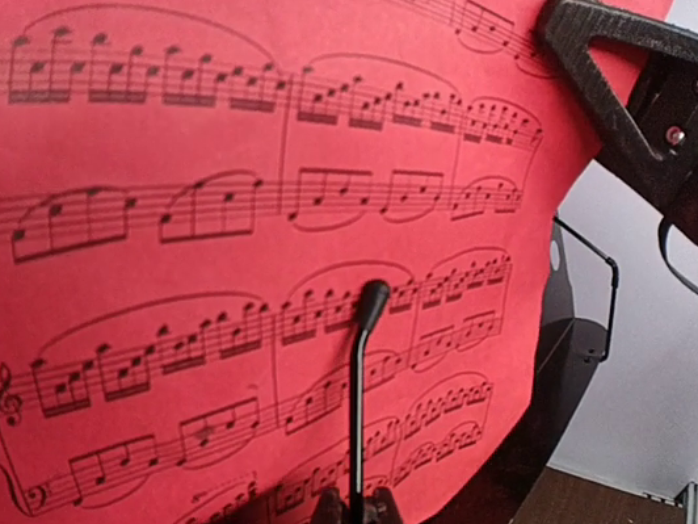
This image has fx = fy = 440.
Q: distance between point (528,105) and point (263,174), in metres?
Approximately 0.085 metres
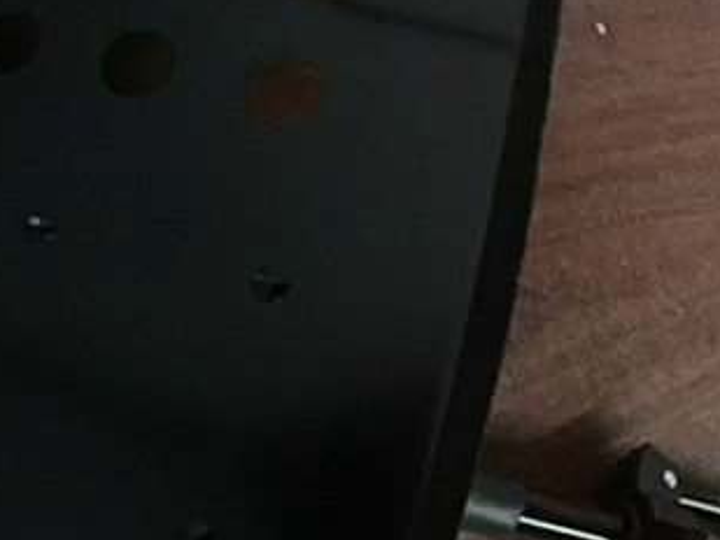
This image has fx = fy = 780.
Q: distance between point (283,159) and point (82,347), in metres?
Approximately 0.072 metres
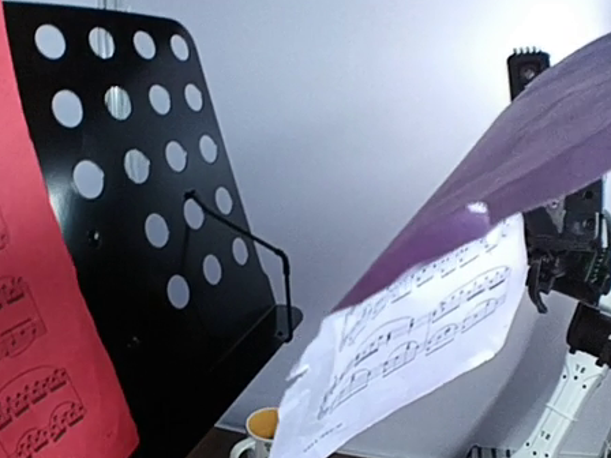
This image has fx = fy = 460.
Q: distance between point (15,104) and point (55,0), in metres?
Approximately 0.592 metres
